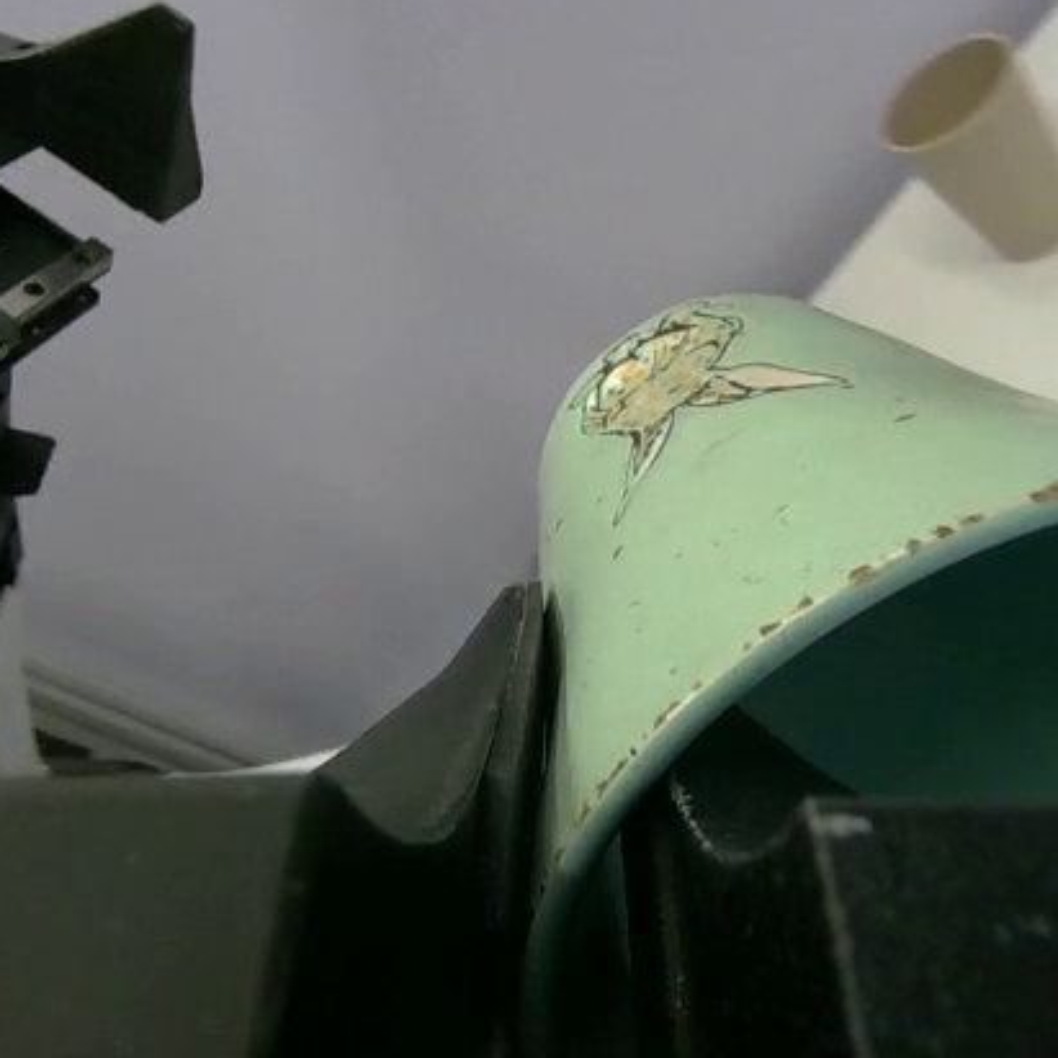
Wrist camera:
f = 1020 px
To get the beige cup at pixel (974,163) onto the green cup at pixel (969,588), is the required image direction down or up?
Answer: down
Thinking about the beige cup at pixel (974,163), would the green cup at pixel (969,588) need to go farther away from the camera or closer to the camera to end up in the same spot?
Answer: farther
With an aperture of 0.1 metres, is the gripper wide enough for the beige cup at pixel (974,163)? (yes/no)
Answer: yes
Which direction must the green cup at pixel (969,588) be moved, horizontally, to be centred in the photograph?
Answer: left
